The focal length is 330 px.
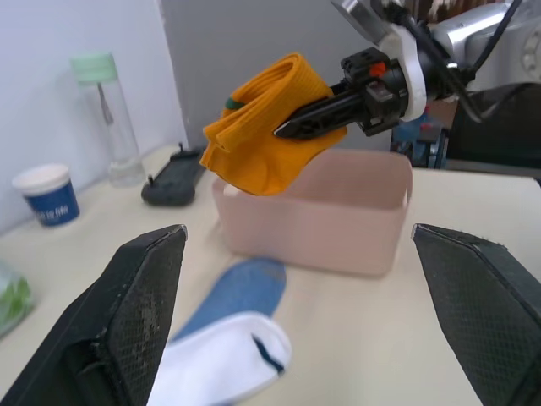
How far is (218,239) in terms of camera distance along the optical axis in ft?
1.584

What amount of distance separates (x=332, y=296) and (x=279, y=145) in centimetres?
19.1

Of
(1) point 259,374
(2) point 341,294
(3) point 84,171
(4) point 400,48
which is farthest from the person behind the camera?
(3) point 84,171

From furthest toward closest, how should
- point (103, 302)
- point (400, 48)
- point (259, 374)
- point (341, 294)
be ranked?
point (341, 294) → point (259, 374) → point (400, 48) → point (103, 302)

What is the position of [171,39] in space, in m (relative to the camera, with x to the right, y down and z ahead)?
(-0.241, -0.399, 0.815)

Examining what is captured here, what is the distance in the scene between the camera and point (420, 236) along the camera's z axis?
0.092m

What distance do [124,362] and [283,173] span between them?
224 millimetres

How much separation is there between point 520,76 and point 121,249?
0.311m

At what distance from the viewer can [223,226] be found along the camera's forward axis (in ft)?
1.381

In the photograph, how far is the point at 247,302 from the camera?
1.177 ft

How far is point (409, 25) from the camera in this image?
0.782 feet

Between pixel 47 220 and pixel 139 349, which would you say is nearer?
pixel 139 349

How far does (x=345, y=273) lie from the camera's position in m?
0.399

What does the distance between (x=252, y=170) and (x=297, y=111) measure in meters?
0.059

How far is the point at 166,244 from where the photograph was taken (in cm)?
8.2

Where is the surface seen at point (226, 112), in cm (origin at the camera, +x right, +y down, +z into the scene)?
(-3.4, -7.1, 26.6)

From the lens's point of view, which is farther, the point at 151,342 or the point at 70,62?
the point at 70,62

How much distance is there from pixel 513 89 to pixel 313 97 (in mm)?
164

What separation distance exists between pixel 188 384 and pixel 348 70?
284 millimetres

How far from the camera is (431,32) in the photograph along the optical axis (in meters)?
0.267

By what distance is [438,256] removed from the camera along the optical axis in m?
0.086

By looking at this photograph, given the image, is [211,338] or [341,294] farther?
[341,294]

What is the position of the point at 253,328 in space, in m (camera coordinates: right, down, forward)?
(-0.016, 0.121, 0.323)
